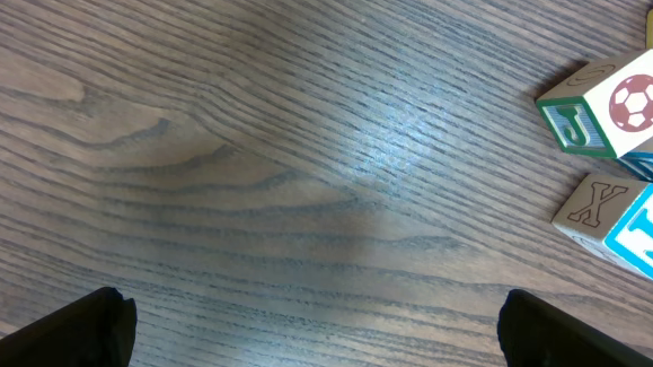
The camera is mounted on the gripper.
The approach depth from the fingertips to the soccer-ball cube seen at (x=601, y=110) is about 6.6 cm.
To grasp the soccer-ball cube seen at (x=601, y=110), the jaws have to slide right.
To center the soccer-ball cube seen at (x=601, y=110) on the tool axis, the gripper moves 11.4 cm right and 3.5 cm up.
